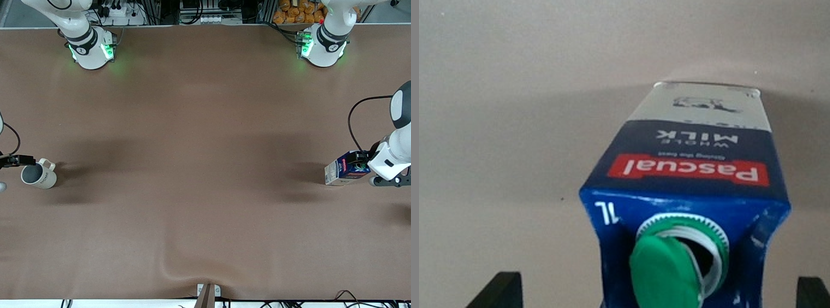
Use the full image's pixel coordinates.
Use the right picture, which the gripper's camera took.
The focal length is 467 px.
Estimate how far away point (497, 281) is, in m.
0.141
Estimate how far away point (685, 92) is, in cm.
29.7
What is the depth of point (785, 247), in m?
0.363
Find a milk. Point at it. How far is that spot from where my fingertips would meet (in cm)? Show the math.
Where the fingertips would meet: at (660, 302), depth ≈ 16.4 cm
Milk: at (683, 248), depth ≈ 13.9 cm
Forward = object depth − fingertip depth = 13.9 − 16.4 = -2.5 cm
Right of the fingertips ≈ 0.9 cm
Down from the fingertips ≈ -2.6 cm
Straight-line distance = √(forward² + right² + down²) = √((-2.5)² + 0.9² + (-2.6)²) = 3.7 cm
